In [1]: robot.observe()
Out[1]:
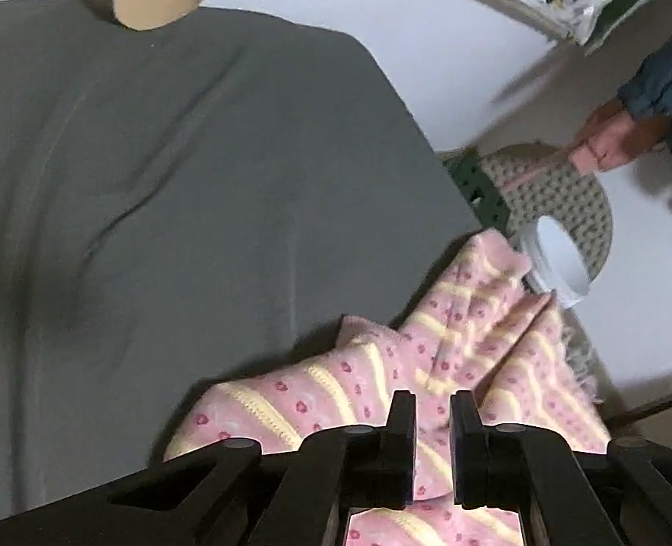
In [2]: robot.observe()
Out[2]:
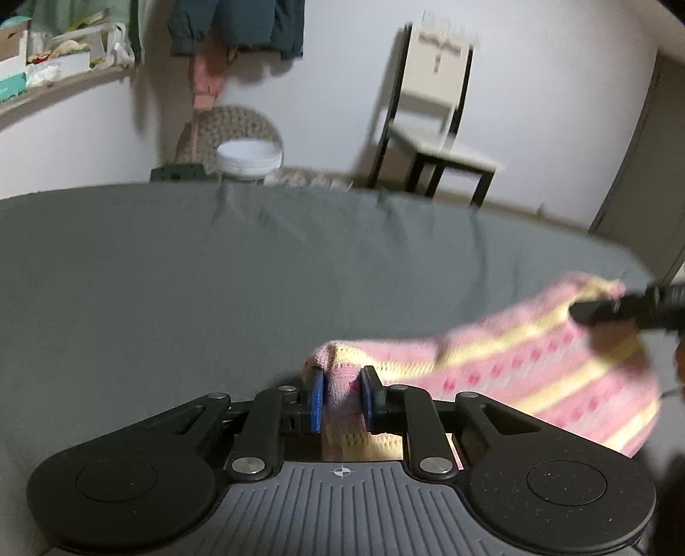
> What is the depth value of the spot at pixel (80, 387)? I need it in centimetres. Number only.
13.9
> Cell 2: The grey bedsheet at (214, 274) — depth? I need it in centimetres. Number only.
23.4
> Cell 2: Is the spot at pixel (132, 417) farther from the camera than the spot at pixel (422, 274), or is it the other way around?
spot at pixel (422, 274)
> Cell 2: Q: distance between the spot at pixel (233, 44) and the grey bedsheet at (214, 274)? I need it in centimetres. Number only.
90.0
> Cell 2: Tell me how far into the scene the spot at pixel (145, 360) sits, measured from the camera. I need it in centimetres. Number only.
16.8
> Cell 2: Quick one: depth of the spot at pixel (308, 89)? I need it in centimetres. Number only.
118.4
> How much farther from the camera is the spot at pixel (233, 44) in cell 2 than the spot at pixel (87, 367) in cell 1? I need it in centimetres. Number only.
45.4
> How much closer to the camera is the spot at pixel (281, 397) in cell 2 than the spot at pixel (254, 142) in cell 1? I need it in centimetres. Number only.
30.2
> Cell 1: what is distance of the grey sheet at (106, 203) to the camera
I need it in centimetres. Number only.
28.9
